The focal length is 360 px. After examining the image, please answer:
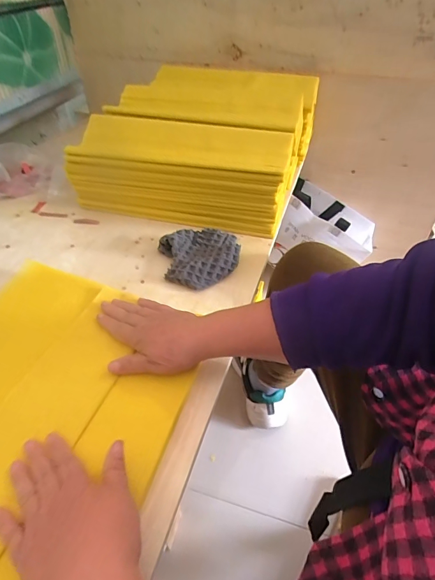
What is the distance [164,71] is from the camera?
31.95 inches

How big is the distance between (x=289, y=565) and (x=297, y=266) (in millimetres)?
520

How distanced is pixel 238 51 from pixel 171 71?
16.8cm

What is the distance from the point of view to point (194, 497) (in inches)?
27.33

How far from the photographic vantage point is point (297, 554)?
0.628 m

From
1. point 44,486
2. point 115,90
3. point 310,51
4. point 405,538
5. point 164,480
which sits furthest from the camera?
point 115,90

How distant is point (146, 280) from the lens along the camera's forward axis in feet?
1.757

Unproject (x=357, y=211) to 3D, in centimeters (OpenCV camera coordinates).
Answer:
(37.8, -21.1, 97.4)

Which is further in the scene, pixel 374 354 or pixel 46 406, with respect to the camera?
pixel 46 406

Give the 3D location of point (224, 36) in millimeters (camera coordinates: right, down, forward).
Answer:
(17, -591, 841)

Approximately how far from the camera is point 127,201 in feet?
2.091

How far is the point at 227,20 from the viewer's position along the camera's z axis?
2.676 ft

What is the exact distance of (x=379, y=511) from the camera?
278 mm

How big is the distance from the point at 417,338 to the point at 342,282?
0.081 metres

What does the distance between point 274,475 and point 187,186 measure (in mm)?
583

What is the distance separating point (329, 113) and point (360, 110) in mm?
79

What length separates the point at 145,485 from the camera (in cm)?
34.0

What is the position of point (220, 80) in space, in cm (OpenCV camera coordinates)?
(0.6, -44.3, 76.2)

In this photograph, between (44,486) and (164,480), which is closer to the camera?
(44,486)

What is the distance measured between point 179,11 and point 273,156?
0.541m

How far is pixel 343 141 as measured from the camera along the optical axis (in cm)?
91.9

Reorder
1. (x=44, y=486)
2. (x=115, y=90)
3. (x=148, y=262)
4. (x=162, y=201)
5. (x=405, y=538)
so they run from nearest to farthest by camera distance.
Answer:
(x=405, y=538), (x=44, y=486), (x=148, y=262), (x=162, y=201), (x=115, y=90)

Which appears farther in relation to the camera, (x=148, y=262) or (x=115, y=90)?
(x=115, y=90)
